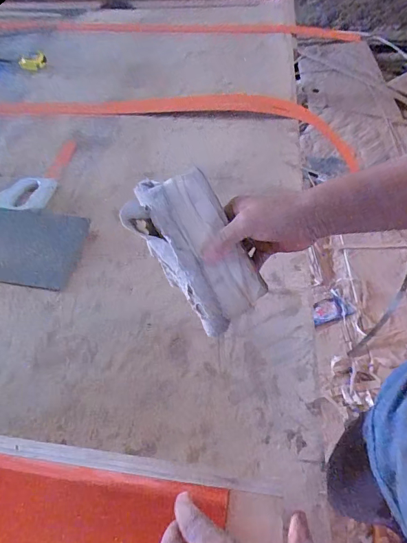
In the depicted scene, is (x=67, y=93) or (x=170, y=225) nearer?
(x=170, y=225)

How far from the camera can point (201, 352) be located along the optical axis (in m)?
0.597

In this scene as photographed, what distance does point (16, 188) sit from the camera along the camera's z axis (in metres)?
0.853

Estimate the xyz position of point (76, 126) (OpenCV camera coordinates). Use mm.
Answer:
(-330, -377, 1009)

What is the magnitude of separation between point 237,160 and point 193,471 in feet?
2.149

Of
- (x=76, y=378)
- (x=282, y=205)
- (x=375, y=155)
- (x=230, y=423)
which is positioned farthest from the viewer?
(x=375, y=155)

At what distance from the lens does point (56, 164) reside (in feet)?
3.015

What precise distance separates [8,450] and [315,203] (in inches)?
15.71

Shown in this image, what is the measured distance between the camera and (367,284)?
157.4cm

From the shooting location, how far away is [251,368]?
1.881 feet

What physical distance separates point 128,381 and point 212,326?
20.5 centimetres

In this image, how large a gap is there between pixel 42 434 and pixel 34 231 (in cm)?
39.8

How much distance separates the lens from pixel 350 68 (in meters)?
2.469

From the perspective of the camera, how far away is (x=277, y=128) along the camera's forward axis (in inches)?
35.62

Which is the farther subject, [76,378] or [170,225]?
[76,378]

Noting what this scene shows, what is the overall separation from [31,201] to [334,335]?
1.130 metres

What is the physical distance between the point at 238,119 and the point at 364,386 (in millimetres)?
936

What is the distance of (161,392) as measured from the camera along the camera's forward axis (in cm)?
56.3

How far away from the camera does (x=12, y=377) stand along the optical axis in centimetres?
58.8

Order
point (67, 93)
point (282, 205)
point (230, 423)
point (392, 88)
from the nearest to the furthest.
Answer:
point (282, 205)
point (230, 423)
point (67, 93)
point (392, 88)

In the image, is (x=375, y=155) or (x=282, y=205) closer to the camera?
(x=282, y=205)

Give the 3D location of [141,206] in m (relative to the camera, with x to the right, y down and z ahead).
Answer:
(-0.075, -0.079, 0.472)

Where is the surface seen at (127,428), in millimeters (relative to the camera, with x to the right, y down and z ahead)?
(-103, 214, 528)
